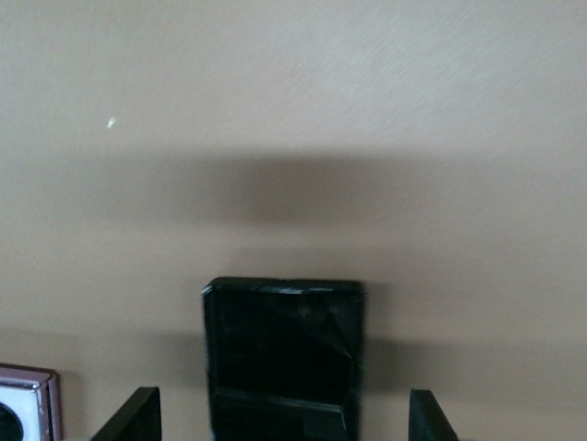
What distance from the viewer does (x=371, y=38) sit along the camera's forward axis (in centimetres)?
16.4

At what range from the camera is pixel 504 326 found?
0.182m

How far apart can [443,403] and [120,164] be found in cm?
18.3

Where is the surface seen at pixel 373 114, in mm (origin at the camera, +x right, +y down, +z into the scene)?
(32, -42, 170)

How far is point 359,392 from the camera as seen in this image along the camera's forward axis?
0.610ft

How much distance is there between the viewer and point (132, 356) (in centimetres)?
20.7

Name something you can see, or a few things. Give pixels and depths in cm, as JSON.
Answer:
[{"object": "small square lilac-white phone", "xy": [4, 417], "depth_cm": 20.3}]

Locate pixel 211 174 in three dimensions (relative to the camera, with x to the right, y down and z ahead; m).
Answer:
(-0.035, -0.019, 0.183)

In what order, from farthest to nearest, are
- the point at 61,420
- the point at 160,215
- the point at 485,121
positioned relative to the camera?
the point at 61,420 > the point at 160,215 > the point at 485,121

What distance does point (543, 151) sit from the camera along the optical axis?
6.49 inches

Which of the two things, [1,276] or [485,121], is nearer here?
[485,121]

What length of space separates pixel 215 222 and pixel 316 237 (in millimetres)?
45

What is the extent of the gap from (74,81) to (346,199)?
123 millimetres

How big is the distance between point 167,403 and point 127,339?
39 millimetres

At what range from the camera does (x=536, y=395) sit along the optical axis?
187mm

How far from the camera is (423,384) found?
0.193 m

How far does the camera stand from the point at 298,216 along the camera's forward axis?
0.597ft

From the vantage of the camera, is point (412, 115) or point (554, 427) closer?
point (412, 115)
